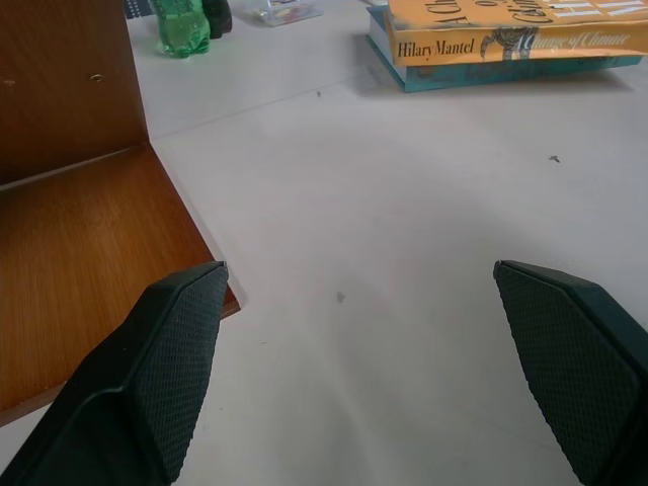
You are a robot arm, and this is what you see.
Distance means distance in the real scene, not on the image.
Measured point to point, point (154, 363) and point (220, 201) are 21.8 centimetres apart.
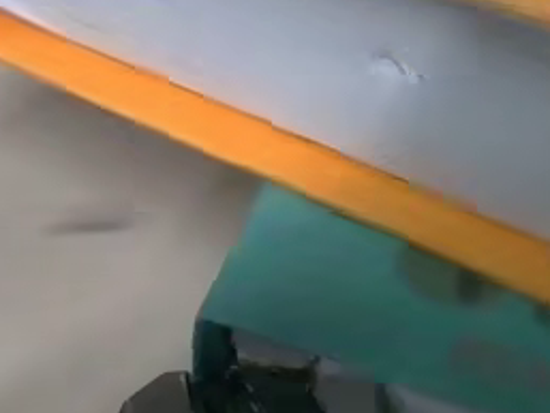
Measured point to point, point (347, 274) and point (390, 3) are 2.7 centimetres apart.
